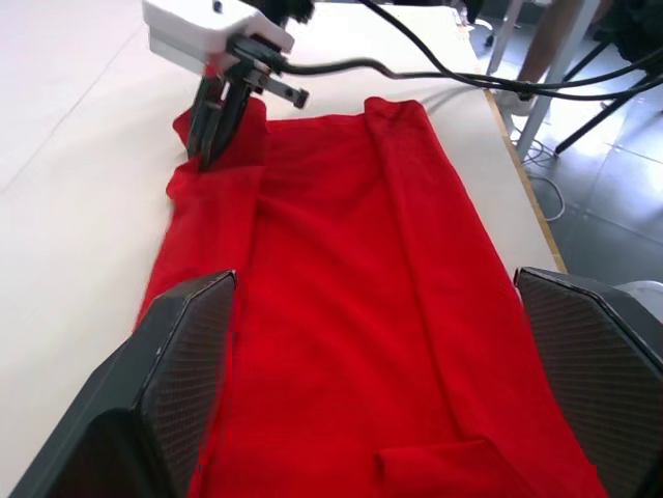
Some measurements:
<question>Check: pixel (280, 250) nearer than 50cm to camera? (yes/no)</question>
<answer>yes</answer>
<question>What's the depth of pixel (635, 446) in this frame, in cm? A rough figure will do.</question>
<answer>6cm</answer>
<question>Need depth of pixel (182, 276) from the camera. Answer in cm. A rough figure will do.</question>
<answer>24cm</answer>
